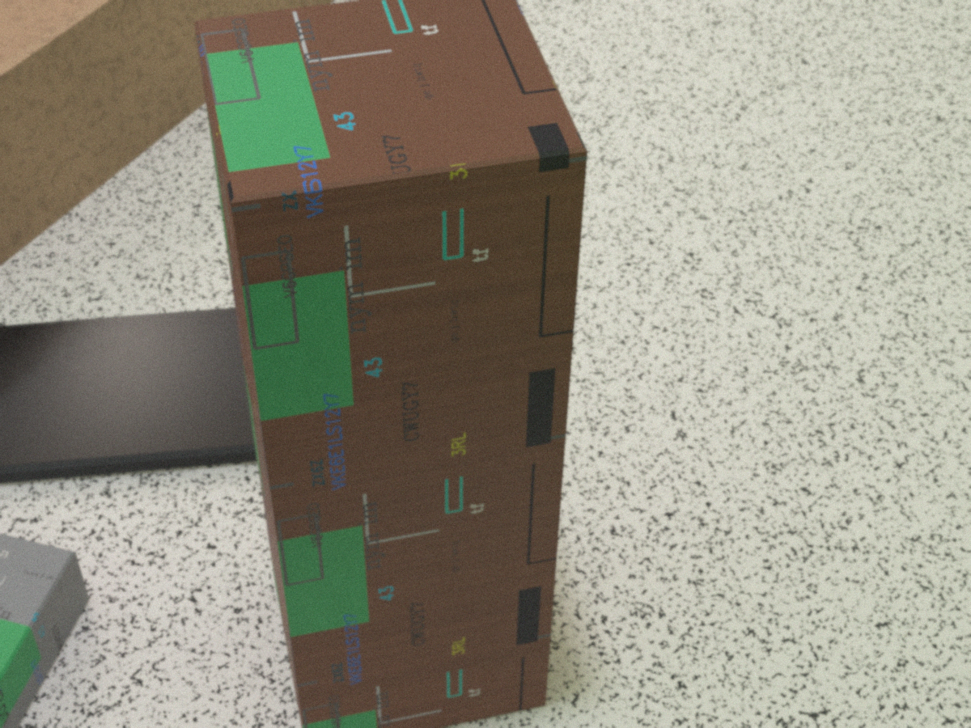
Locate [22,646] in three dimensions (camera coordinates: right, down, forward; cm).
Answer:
(-13.4, 8.2, 44.6)

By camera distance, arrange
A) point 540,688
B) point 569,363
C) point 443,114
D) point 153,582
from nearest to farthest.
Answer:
point 443,114 → point 569,363 → point 540,688 → point 153,582

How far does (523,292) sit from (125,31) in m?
0.327

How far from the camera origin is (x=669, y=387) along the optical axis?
0.554m

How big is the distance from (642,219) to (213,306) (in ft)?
0.568

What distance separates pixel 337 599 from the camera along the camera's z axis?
0.399 metres

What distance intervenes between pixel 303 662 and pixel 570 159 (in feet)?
0.566

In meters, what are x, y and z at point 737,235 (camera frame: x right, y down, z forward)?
(0.100, -0.051, 0.612)

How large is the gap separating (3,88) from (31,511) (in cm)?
15.7

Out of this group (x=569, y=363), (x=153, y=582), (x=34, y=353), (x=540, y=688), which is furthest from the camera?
(x=34, y=353)

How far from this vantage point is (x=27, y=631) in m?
0.448

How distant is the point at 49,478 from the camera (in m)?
0.519

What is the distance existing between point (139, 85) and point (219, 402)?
0.530ft

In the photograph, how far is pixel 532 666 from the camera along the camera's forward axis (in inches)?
17.49

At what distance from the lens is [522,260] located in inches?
12.95

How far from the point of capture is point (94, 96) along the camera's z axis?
603 millimetres

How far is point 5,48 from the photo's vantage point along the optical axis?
689 mm

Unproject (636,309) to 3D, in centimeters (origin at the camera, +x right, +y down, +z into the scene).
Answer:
(5.7, -2.1, 58.2)

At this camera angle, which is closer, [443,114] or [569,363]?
[443,114]

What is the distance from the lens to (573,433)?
0.538 m

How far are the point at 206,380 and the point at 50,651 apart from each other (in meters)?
0.116

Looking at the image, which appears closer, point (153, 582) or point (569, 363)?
point (569, 363)
